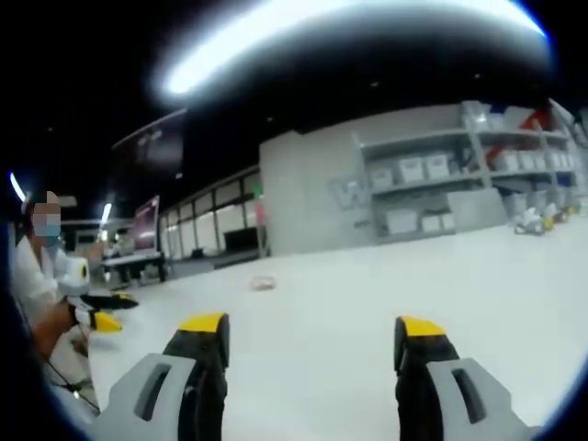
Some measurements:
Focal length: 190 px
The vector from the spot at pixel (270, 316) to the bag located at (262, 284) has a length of 0.2 m.
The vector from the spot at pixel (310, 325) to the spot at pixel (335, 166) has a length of 2.8 m.
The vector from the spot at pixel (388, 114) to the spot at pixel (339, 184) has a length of 1.4 m.
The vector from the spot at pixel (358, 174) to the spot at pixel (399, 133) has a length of 0.9 m.
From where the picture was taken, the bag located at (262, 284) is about 0.5 m away.
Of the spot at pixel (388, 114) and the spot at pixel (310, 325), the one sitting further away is the spot at pixel (388, 114).
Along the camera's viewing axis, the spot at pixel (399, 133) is 2.5 m out.
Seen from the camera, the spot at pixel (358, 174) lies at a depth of 2.7 m.
